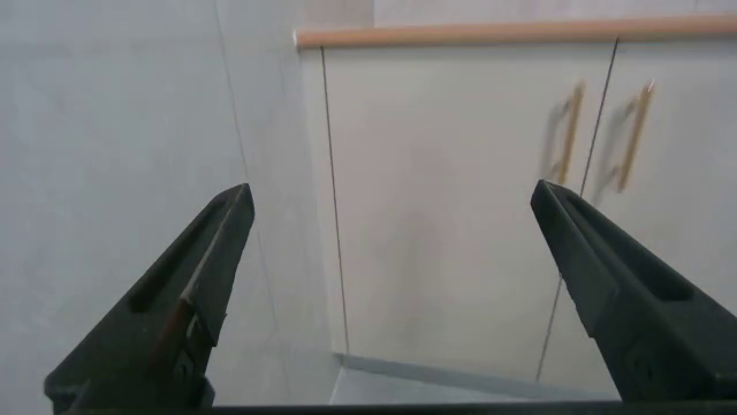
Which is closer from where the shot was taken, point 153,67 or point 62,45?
point 62,45

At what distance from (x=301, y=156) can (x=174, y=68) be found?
0.984ft

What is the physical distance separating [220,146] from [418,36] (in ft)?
1.05

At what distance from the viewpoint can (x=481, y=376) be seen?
2.644 ft

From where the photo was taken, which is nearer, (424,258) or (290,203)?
(290,203)

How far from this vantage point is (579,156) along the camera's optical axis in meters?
0.56

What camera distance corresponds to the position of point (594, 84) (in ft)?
1.68

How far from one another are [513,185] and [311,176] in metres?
0.34

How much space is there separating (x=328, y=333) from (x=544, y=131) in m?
0.58

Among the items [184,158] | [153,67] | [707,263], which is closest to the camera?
[153,67]

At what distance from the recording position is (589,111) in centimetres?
53.0

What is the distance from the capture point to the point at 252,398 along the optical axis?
1.674ft

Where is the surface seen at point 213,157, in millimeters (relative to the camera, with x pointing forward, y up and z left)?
(382, 59, 155)

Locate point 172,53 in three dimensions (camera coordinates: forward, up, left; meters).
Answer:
(0.315, 0.138, 0.164)

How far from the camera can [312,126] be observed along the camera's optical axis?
0.63 metres

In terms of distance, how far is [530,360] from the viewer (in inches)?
29.92

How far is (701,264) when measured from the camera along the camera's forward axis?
1.954 ft

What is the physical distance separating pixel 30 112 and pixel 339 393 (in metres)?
0.83

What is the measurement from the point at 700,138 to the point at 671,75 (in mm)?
105

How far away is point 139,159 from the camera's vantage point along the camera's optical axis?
0.953 ft

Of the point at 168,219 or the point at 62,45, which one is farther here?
the point at 168,219

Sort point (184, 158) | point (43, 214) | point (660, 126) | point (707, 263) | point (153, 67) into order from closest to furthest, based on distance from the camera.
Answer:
point (43, 214)
point (153, 67)
point (184, 158)
point (660, 126)
point (707, 263)

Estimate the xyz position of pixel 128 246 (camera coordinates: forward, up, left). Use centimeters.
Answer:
(28.5, -2.3, 18.2)
